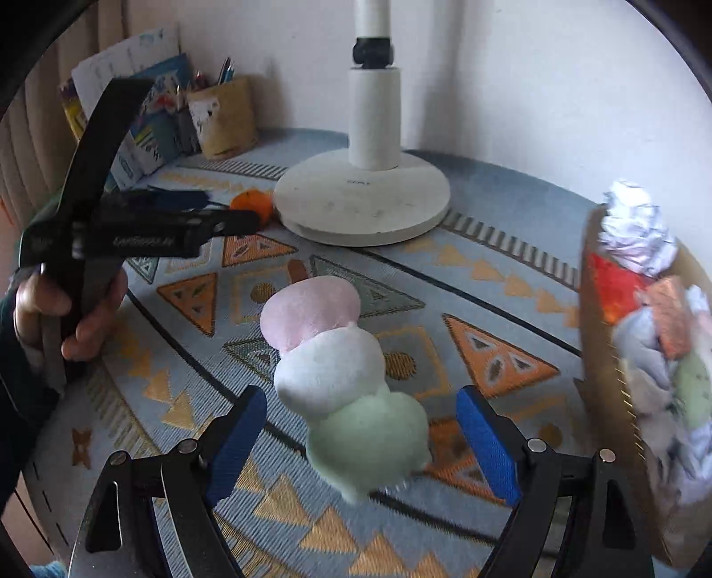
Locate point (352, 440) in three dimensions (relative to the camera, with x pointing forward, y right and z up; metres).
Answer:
(0.099, -0.004, -0.051)

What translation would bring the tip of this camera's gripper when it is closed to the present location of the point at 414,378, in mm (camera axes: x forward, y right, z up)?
(17, 28, -1)

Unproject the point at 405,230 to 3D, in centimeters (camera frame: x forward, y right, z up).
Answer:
(20.1, 3.3, 6.1)

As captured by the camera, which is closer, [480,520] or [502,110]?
[480,520]

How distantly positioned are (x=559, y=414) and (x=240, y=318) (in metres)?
0.216

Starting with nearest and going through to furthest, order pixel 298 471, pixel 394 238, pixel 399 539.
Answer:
1. pixel 399 539
2. pixel 298 471
3. pixel 394 238

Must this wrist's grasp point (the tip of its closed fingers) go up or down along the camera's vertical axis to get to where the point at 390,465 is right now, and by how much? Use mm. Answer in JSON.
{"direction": "down", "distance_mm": 26}

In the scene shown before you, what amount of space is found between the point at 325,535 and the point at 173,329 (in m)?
0.171

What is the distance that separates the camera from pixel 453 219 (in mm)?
221

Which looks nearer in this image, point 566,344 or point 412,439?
point 412,439

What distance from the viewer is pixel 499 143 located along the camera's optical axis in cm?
25.9

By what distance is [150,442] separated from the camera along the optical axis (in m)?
0.120

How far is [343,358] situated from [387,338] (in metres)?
0.055

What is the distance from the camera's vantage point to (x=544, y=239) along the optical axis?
0.209 m

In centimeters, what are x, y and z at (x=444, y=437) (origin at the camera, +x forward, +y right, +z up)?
(12.6, 4.3, -6.6)

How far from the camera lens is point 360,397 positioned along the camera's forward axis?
10.9 cm

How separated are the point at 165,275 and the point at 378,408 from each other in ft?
0.726

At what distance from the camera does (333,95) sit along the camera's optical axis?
0.901 ft

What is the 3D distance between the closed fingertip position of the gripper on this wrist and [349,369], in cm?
2.3

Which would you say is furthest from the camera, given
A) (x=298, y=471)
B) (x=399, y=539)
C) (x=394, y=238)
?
(x=394, y=238)

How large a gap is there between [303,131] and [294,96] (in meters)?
0.061

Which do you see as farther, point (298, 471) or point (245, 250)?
point (245, 250)

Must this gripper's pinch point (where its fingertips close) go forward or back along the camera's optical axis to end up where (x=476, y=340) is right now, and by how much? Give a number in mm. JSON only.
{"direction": "forward", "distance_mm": 28}

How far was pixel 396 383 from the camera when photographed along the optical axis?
5.72 inches

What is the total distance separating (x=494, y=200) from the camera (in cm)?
23.9

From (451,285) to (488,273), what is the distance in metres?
0.034

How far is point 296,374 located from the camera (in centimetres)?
11.1
